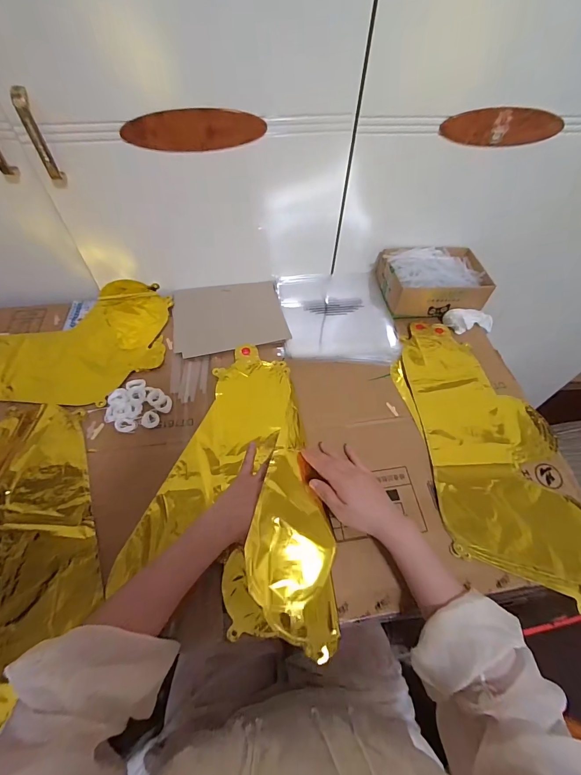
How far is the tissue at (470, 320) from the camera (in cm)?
66.1
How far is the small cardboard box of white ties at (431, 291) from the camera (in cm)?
66.7
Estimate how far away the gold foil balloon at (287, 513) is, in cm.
49.2
